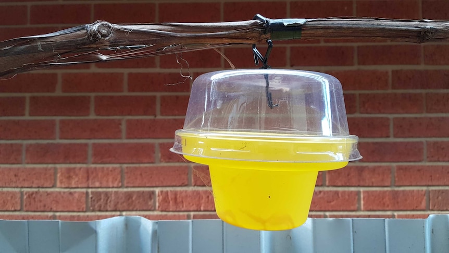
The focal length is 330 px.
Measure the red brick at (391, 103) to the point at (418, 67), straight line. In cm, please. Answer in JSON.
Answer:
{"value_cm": 16.2}
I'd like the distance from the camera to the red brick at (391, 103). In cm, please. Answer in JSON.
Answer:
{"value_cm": 118.7}
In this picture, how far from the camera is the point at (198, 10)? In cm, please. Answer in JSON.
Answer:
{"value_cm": 119.8}
